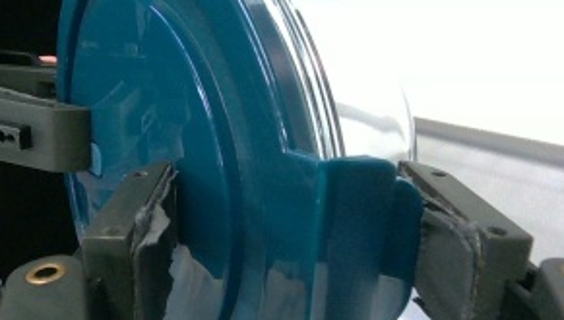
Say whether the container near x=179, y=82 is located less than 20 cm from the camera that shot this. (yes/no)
yes
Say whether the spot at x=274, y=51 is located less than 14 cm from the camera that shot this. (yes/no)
yes
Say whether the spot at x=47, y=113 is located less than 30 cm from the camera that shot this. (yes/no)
yes
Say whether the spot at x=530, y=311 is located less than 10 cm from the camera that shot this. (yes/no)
yes
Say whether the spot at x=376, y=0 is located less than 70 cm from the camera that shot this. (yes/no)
yes
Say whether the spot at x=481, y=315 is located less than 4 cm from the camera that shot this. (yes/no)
no
